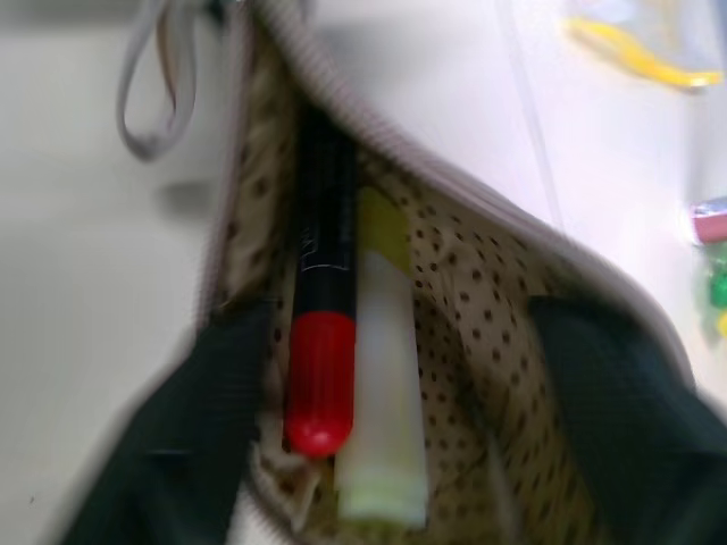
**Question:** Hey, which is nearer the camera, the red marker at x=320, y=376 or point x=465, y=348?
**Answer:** red marker at x=320, y=376

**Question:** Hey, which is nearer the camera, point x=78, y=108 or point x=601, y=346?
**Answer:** point x=601, y=346

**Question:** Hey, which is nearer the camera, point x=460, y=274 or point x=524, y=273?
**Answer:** point x=524, y=273

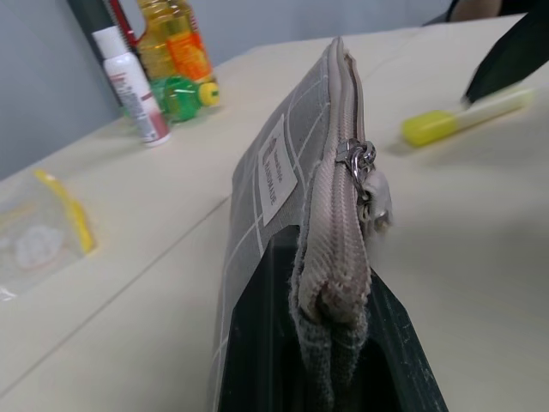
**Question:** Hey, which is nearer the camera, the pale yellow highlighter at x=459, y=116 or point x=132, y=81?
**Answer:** pale yellow highlighter at x=459, y=116

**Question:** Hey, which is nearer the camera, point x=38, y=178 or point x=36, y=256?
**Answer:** point x=36, y=256

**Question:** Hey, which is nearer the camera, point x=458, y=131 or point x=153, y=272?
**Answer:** point x=153, y=272

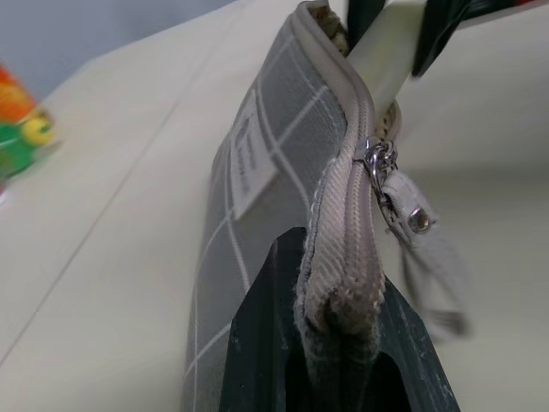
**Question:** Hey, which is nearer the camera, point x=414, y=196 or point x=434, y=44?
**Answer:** point x=414, y=196

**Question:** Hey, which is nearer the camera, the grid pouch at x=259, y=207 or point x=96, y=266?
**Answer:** grid pouch at x=259, y=207

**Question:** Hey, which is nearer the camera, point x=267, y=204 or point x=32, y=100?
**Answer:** point x=267, y=204

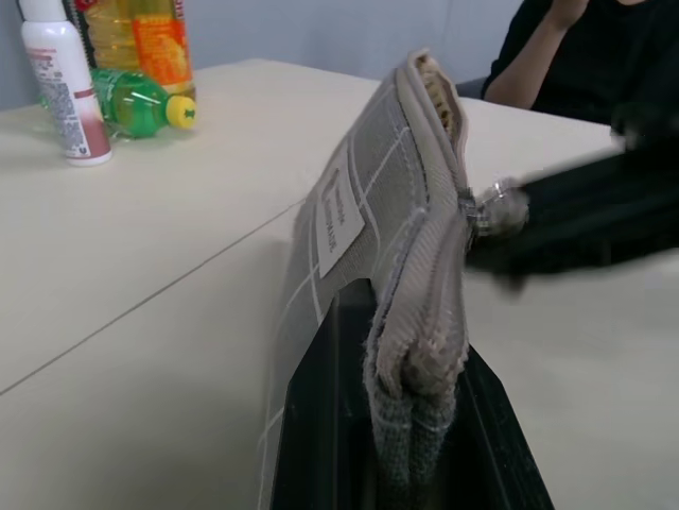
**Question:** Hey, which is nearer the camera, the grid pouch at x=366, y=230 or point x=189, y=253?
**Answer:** grid pouch at x=366, y=230

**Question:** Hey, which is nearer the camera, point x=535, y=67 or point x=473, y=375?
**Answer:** point x=473, y=375

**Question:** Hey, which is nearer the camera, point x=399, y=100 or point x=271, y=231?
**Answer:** point x=399, y=100

